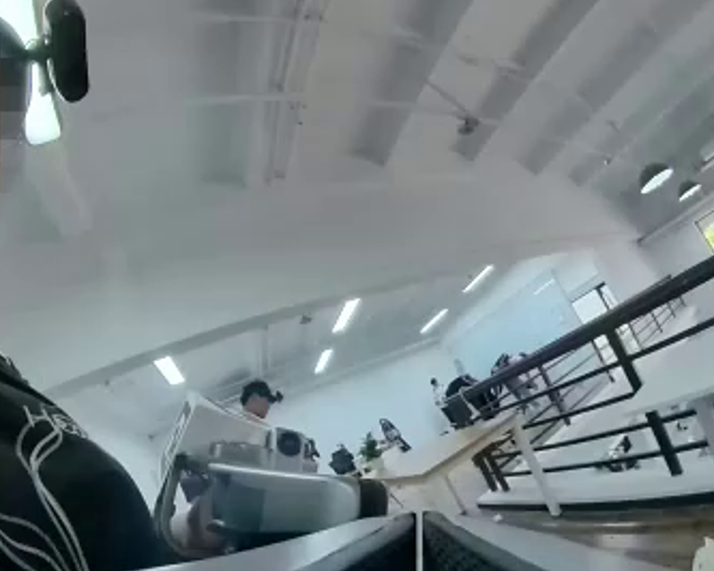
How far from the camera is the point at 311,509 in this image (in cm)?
13.4

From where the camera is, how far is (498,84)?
12.830 feet

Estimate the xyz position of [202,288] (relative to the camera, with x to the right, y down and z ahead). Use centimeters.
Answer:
(-131.8, -0.7, 277.0)

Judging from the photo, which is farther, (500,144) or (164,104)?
(500,144)

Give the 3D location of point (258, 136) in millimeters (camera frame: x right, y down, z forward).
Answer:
(-885, -1326, 2894)

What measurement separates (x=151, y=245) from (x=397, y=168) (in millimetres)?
2927

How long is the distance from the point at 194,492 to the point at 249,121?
329.2 cm

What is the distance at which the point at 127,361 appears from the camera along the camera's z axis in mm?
2383

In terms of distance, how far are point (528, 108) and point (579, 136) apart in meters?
1.365

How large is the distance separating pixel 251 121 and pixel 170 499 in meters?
3.110

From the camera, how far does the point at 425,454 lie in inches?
82.57

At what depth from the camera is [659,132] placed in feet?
15.149

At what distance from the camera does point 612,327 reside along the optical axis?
55.19 inches

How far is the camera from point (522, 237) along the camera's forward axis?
4492 millimetres

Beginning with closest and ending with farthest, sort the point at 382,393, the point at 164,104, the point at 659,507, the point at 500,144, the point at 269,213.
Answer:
the point at 659,507 → the point at 164,104 → the point at 269,213 → the point at 500,144 → the point at 382,393

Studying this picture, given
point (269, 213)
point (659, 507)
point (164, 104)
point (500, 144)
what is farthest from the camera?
point (500, 144)

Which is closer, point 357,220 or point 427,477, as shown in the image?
point 427,477

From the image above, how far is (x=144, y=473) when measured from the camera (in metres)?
5.454

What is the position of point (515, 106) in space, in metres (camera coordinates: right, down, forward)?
(2.064, -2.603, 4.081)

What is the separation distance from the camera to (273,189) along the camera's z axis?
345.2 cm

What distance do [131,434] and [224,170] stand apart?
597.4cm

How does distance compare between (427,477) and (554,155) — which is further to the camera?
(554,155)

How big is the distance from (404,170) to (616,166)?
460.6 cm
